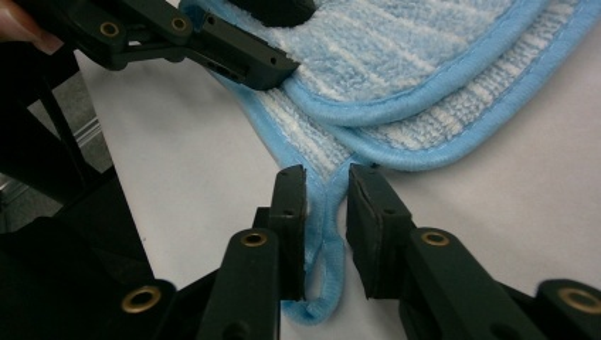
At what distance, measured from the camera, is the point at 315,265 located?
9.5 cm

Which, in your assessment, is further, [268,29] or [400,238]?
[268,29]

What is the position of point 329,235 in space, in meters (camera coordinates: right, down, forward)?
(0.009, 0.020, 0.094)

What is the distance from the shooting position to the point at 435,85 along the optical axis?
0.113 meters

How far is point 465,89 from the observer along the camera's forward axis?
0.377ft

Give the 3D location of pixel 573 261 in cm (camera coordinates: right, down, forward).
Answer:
(8.0, 2.7, 8.9)

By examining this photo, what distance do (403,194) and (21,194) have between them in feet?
5.686

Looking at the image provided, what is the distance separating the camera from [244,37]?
0.442 feet

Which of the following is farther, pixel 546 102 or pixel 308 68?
pixel 308 68

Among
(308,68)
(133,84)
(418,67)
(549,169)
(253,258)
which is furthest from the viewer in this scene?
(133,84)

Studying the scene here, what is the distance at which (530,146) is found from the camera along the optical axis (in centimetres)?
10.7

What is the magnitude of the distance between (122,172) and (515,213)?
0.173 meters

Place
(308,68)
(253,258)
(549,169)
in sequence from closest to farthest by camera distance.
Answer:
(253,258), (549,169), (308,68)

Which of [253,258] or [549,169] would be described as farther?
[549,169]

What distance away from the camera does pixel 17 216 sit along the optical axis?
126.7cm

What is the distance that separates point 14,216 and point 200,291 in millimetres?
1689

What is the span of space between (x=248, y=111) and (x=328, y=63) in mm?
45

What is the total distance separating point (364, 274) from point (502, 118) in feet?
0.256

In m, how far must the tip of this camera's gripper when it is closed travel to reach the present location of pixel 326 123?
0.031

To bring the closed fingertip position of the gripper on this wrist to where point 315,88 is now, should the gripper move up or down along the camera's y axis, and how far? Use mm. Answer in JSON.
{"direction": "up", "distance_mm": 44}

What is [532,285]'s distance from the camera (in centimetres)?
9.0

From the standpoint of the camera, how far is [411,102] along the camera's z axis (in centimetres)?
11.6

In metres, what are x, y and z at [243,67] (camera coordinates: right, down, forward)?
(-0.026, -0.047, 0.142)

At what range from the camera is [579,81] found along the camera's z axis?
4.41 inches

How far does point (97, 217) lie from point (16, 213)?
139.9 cm

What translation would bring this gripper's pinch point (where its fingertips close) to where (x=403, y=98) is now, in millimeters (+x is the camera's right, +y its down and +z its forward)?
(31, -34, 6)

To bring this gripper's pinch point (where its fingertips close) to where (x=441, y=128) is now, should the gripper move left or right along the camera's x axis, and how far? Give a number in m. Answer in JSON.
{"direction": "right", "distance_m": 0.038}
